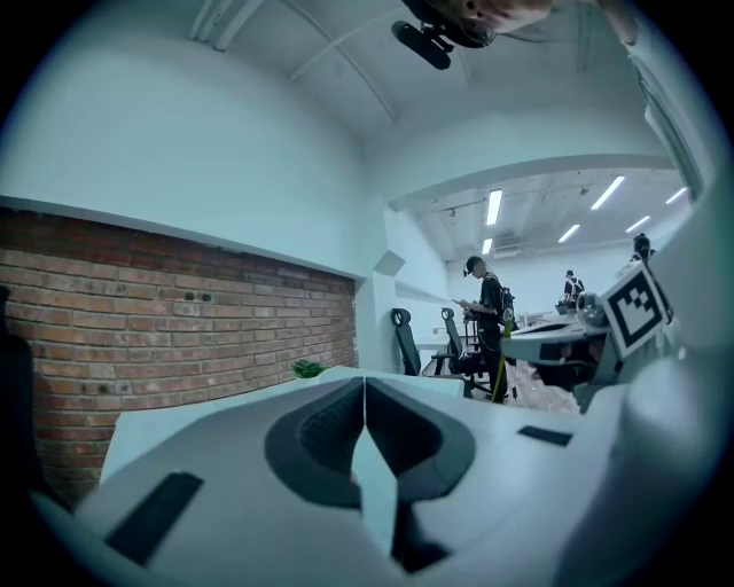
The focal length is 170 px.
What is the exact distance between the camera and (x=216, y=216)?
20.60 inches

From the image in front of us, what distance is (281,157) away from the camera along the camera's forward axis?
0.795 metres

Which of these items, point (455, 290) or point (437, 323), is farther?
point (455, 290)

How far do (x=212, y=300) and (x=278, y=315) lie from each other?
13.20 inches

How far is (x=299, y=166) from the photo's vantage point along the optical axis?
2.984 ft

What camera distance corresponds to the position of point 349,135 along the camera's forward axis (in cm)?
148.7

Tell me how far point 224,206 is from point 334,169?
97.5cm

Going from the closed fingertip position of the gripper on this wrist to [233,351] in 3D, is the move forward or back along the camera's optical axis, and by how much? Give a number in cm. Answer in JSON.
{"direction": "forward", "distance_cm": 52.9}

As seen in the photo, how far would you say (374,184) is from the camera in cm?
157.0

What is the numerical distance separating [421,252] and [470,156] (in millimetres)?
2088

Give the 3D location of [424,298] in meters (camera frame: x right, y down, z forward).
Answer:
(1.173, 0.119, 3.371)

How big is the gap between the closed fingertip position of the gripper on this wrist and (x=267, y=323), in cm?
86.8

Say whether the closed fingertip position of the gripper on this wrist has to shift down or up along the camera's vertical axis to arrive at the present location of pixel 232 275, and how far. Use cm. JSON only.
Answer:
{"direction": "up", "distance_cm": 13.2}

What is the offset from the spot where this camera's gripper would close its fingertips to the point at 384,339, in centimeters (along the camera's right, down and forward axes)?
(14.3, 33.7, 128.4)

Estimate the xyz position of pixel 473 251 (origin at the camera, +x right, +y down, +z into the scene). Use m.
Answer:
(3.198, -1.237, 4.649)

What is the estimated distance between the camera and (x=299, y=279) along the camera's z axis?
101.2 cm

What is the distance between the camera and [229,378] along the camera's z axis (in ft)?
1.958

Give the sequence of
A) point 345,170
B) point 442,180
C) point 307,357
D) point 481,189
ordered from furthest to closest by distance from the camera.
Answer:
point 481,189 → point 345,170 → point 442,180 → point 307,357

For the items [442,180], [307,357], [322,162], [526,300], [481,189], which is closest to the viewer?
[307,357]

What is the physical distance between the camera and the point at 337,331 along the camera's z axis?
4.040 feet

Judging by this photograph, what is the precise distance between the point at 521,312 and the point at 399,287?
4.529 metres

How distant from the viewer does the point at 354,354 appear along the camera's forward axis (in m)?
1.350

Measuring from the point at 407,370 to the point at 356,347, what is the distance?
0.467 m

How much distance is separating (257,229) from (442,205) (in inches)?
133.66

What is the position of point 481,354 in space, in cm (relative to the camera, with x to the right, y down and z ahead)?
(126.1, 68.5, 164.4)

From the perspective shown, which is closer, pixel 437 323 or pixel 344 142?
pixel 344 142

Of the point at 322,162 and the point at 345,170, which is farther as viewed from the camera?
the point at 345,170
